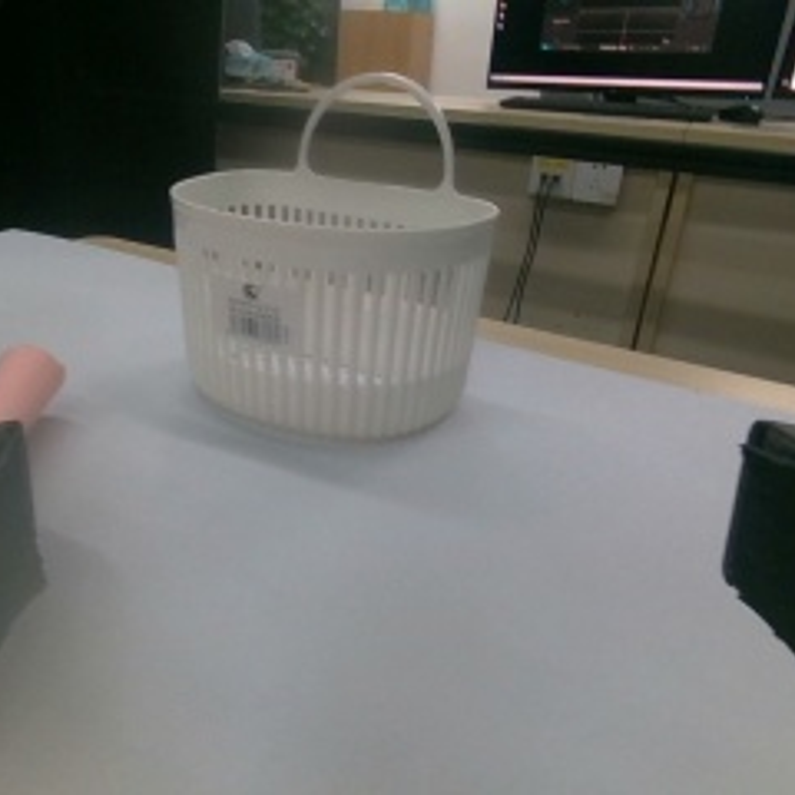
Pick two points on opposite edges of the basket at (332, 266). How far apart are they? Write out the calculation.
Actual span ≈ 14.3 cm
Edges: (179, 274), (489, 245)
Apparent span = √((489 - 179)² + (274 - 245)²) = 311 px
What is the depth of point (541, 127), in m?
1.352
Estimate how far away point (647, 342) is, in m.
1.446
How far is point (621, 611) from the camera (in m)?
0.239
